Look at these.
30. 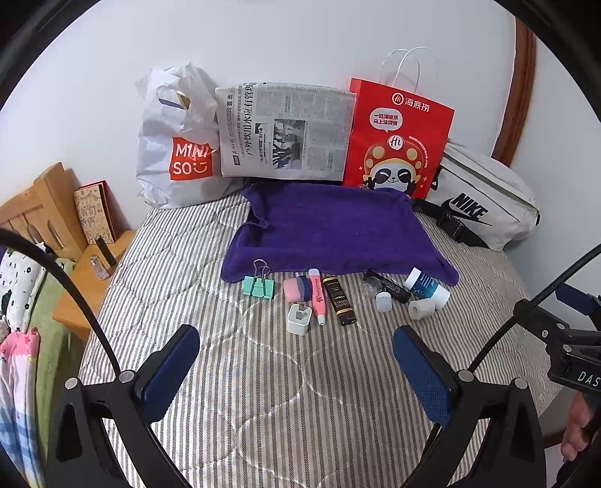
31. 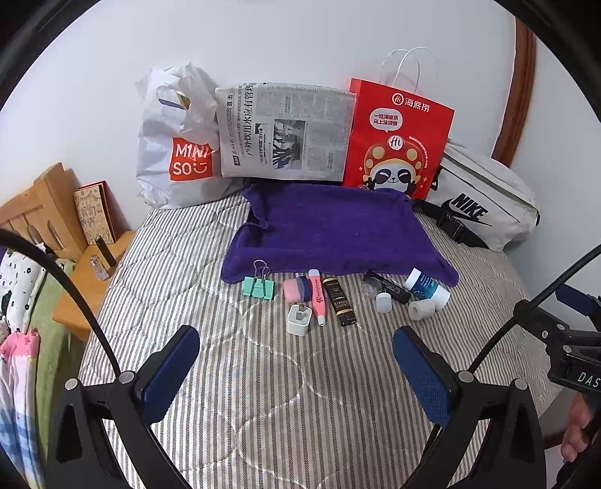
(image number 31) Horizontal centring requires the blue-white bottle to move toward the left.
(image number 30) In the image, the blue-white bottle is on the right.
